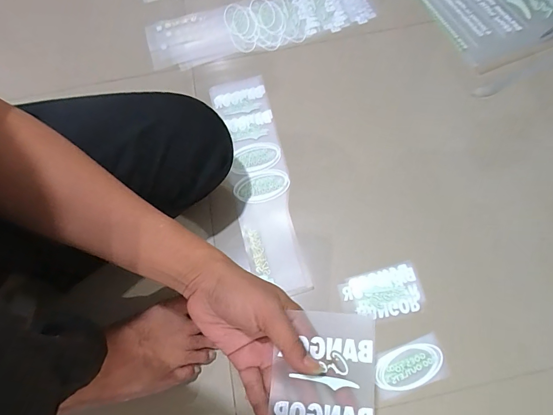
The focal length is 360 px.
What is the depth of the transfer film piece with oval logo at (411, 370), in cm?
45.6
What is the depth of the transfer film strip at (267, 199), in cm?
56.6
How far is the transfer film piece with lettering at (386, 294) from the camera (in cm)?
48.9
